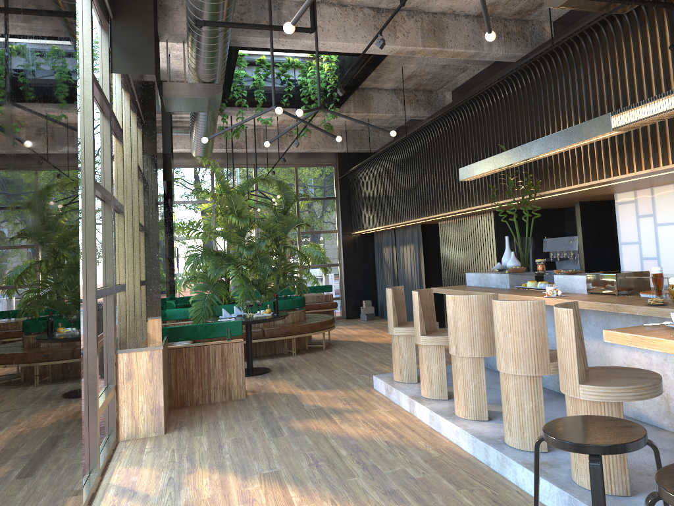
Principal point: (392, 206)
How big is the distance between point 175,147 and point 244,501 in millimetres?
10070

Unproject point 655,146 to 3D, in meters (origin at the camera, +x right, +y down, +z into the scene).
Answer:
(2.21, -0.50, 4.90)

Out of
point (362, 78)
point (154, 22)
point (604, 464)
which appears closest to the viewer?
point (604, 464)

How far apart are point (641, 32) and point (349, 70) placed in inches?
105

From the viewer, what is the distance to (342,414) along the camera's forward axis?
5.50 m

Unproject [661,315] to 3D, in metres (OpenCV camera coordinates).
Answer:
(1.63, 0.66, 3.54)

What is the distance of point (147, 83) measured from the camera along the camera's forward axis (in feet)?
17.8

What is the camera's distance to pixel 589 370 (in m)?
3.47

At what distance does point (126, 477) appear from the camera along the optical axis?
13.7 ft

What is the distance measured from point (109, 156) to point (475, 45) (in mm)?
4505

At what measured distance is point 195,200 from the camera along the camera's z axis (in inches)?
523

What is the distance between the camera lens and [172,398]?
243 inches

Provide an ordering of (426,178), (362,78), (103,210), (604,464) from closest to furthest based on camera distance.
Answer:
(604,464) < (103,210) < (362,78) < (426,178)

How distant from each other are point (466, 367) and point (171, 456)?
2.42 m

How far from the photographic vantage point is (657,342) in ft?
8.13

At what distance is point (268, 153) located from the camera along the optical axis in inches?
546

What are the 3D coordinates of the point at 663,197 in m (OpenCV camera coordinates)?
(2.86, -0.09, 6.16)

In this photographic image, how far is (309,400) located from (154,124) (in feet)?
10.4

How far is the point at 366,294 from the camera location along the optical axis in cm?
1417

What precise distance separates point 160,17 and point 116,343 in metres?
3.40

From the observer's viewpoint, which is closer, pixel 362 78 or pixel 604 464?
pixel 604 464

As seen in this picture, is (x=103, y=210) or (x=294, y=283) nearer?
(x=103, y=210)

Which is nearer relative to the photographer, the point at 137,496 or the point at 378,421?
the point at 137,496
